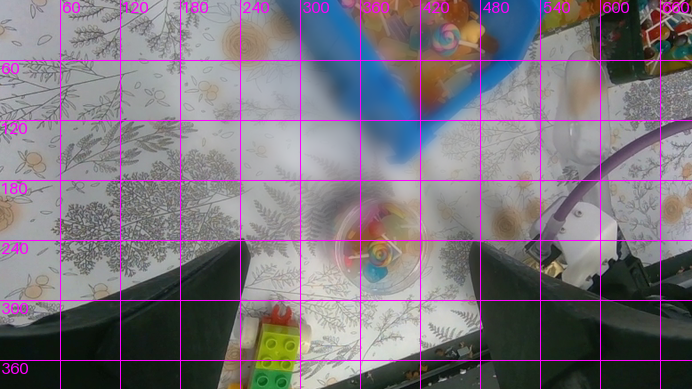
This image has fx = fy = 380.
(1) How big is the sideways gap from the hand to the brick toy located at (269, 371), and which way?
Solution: 7.5 centimeters left
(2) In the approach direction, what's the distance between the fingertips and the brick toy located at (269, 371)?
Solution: 1.4 centimeters
